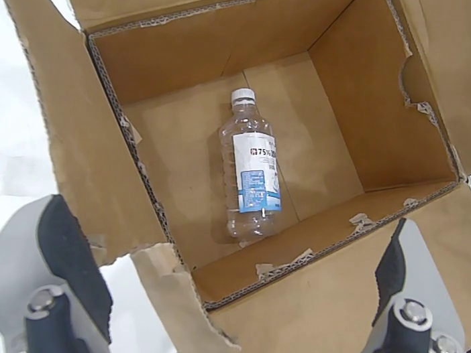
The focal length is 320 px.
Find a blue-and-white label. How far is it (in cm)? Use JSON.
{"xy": [254, 147], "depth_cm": 36.8}
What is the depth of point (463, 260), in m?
0.280
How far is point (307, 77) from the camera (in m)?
0.461
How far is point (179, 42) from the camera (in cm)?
30.0
